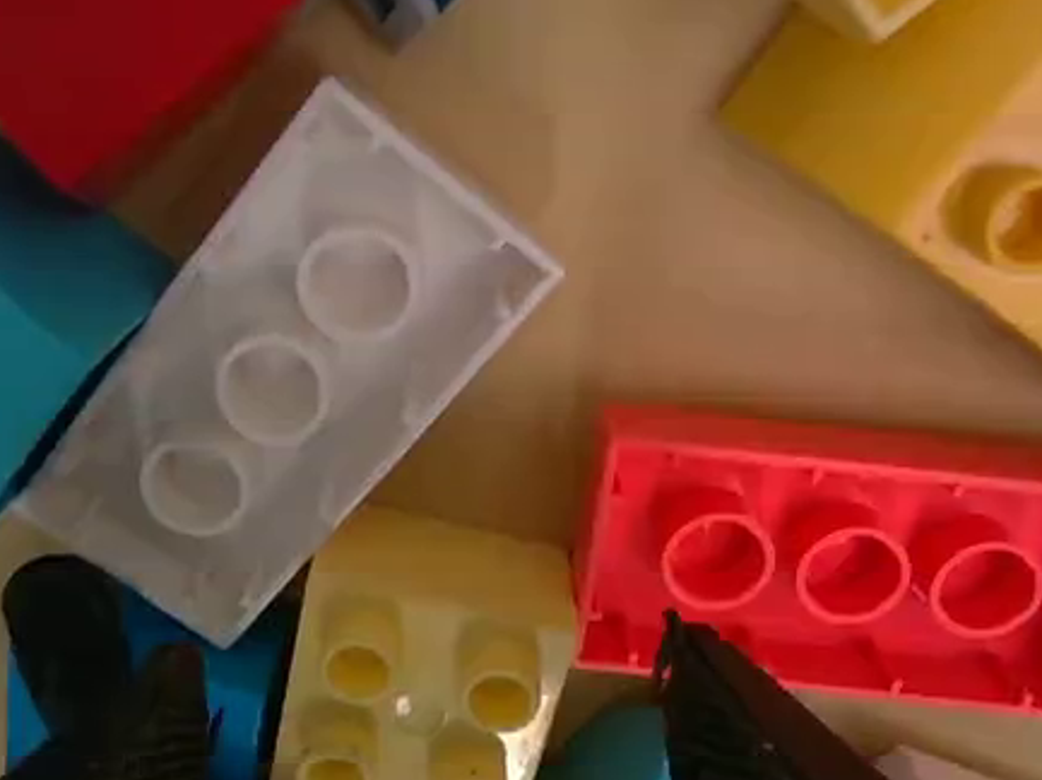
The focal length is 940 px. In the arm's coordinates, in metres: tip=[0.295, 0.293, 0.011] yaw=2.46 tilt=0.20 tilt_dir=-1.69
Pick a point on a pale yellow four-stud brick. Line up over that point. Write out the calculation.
Pale yellow four-stud brick: at (427, 684)
Spot straight below the gripper: (452, 589)
Gap right in the picture ≈ -0.003 m
Gap up in the picture ≈ -0.013 m
Picture right, in the arm's axes = (cos(yaw), sin(yaw)) = (cos(2.46), sin(2.46)) = (-0.777, 0.630)
Picture up, in the arm's axes = (-sin(yaw), cos(yaw)) = (-0.630, -0.777)
Move = gap right × picture right + gap up × picture up = -0.003 × (-0.777, 0.630) + (-0.013) × (-0.630, -0.777) = (0.011, 0.008) m
New position = tip + move = (0.295, 0.293) + (0.011, 0.008) = (0.306, 0.301) m
Length of the move = √(0.011² + 0.008²) = 0.014 m
Already lined up (within 0.02 m)? 0.014 < 0.02, so yes
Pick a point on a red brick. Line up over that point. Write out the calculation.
Red brick: at (848, 559)
Spot straight below the gripper: (452, 589)
Gap right in the picture ≈ 0.048 m
Gap up in the picture ≈ 0.001 m
Picture right, in the arm's axes = (cos(yaw), sin(yaw)) = (cos(2.46), sin(2.46)) = (-0.777, 0.630)
Picture up, in the arm's axes = (-sin(yaw), cos(yaw)) = (-0.630, -0.777)
Move = gap right × picture right + gap up × picture up = 0.048 × (-0.777, 0.630) + 0.001 × (-0.630, -0.777) = (-0.038, 0.029) m
New position = tip + move = (0.295, 0.293) + (-0.038, 0.029) = (0.257, 0.322) m
Length of the move = √((-0.038)² + 0.029²) = 0.048 m
Already lined up (within 0.02 m)? 0.048 ≥ 0.02, so no
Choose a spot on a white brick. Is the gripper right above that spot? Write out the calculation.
White brick: at (292, 357)
Spot straight below the gripper: (452, 589)
Gap right in the picture ≈ -0.018 m
Gap up in the picture ≈ 0.028 m
Picture right, in the arm's axes = (cos(yaw), sin(yaw)) = (cos(2.46), sin(2.46)) = (-0.777, 0.630)
Picture up, in the arm's axes = (-sin(yaw), cos(yaw)) = (-0.630, -0.777)
Move = gap right × picture right + gap up × picture up = -0.018 × (-0.777, 0.630) + 0.028 × (-0.630, -0.777) = (-0.004, -0.033) m
New position = tip + move = (0.295, 0.293) + (-0.004, -0.033) = (0.291, 0.260) m
Length of the move = √((-0.004)² + (-0.033)²) = 0.033 m
Lined up (within 0.02 m)? 0.033 ≥ 0.02, so no
